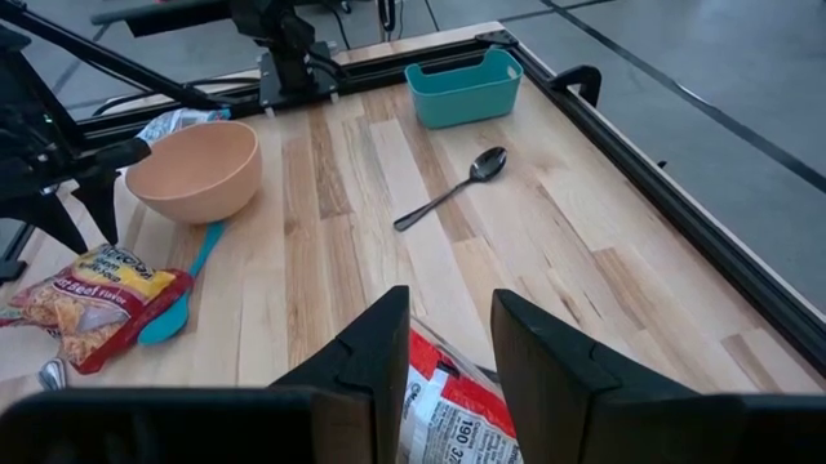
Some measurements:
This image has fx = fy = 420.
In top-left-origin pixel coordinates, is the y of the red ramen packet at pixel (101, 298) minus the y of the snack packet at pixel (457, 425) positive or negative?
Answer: negative
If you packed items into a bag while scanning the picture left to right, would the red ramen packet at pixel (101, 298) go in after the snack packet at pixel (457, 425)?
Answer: no
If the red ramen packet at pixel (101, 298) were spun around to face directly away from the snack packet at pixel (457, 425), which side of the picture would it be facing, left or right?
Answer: left
